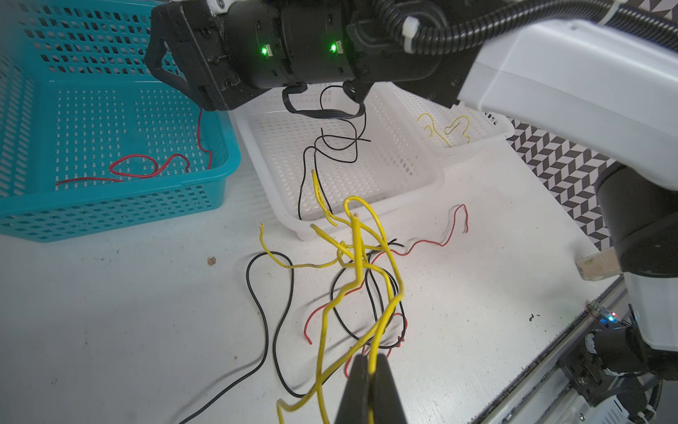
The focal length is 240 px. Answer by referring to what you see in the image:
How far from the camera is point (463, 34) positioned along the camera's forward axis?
0.122m

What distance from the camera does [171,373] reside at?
0.251 meters

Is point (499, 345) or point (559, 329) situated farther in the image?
point (559, 329)

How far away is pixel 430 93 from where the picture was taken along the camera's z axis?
16.0 centimetres

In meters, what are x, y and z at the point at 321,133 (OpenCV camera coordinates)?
(-0.085, -0.184, 0.489)

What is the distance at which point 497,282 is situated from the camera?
443 mm

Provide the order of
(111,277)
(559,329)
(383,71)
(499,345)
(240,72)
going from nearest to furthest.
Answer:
(383,71) → (240,72) → (111,277) → (499,345) → (559,329)

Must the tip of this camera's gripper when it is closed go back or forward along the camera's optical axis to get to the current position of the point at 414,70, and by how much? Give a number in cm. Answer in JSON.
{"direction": "forward", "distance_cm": 5.8}

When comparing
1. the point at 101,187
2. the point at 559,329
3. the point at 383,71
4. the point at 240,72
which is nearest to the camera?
the point at 383,71

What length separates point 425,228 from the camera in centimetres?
46.0

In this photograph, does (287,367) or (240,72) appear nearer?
(240,72)

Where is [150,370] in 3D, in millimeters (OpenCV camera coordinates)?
(-224, 138, 248)

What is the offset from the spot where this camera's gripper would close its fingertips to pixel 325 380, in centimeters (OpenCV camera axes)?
(-4.3, 11.1, 17.9)

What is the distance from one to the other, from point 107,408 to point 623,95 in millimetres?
456

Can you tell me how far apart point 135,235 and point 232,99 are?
0.243 meters

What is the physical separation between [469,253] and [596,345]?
0.238 metres

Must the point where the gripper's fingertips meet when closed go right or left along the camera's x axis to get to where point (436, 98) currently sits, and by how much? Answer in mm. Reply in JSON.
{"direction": "right", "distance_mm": 51}

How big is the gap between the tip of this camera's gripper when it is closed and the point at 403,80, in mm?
162

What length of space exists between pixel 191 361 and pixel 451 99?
13.63 inches

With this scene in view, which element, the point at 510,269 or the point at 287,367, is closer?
the point at 287,367

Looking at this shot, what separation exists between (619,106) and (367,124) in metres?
0.395

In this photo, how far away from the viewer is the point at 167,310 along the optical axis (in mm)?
282

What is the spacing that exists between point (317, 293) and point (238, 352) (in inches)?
4.49

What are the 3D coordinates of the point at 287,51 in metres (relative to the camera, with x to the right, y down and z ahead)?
(-0.054, -0.120, 0.170)

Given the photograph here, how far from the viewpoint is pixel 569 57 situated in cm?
12.5

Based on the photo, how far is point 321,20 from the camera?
0.156 metres

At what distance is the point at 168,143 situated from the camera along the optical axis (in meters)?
0.381
